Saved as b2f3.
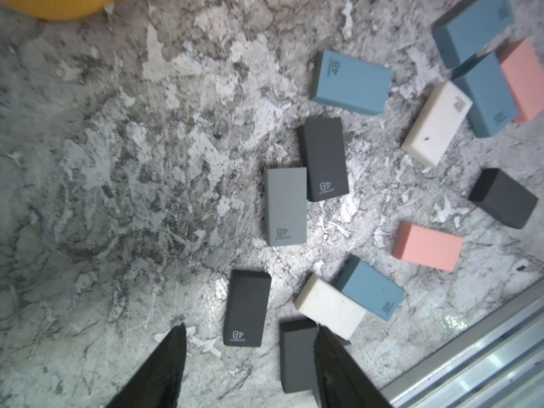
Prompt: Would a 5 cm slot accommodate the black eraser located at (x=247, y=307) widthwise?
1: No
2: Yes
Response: 2

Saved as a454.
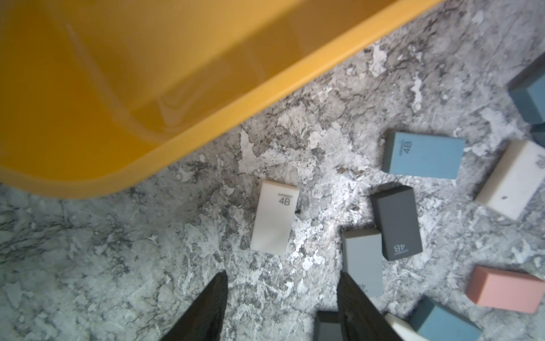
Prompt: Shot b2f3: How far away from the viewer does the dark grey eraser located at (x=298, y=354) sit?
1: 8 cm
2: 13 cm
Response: 1

